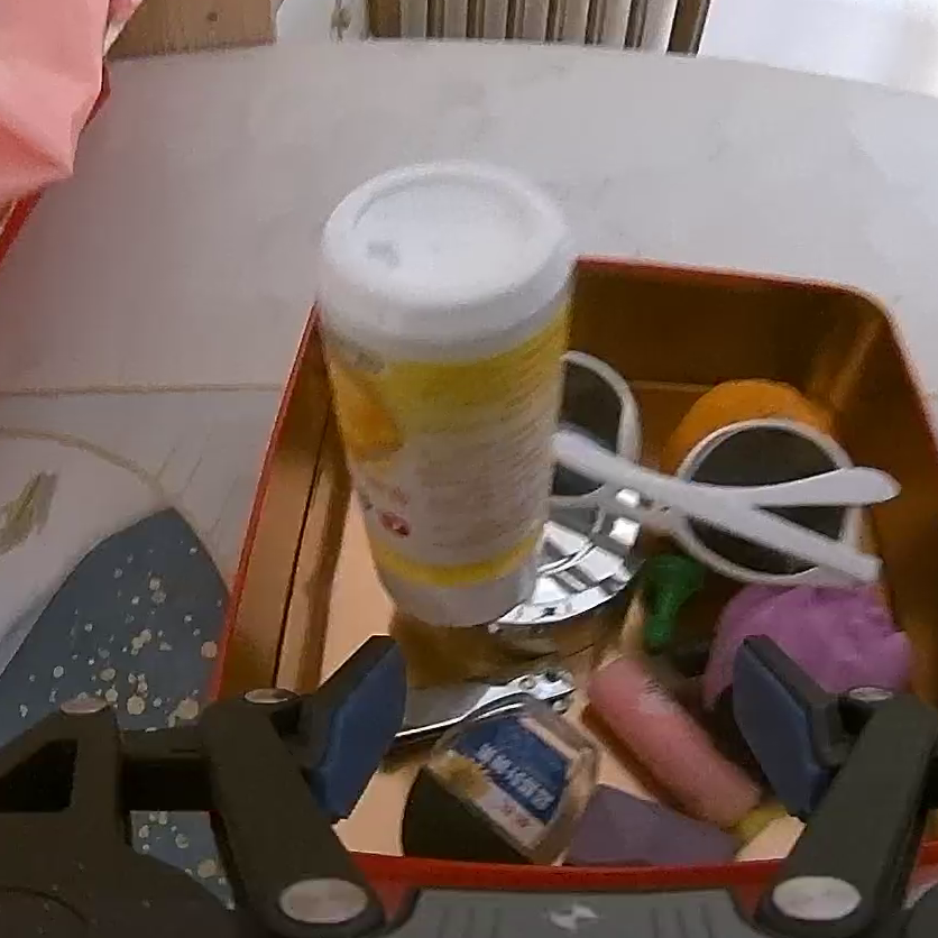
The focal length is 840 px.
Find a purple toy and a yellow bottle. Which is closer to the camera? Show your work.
Purple toy: at (817, 632), depth ≈ 19.2 cm
Yellow bottle: at (447, 391), depth ≈ 13.8 cm
Comparison: 13.8 < 19.2
Closer: yellow bottle
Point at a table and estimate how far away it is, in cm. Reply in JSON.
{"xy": [806, 177], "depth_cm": 42.9}
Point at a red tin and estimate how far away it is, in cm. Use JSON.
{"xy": [918, 424], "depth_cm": 23.5}
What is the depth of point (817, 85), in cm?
51.0
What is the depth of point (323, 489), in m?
0.25
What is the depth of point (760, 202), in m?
0.41
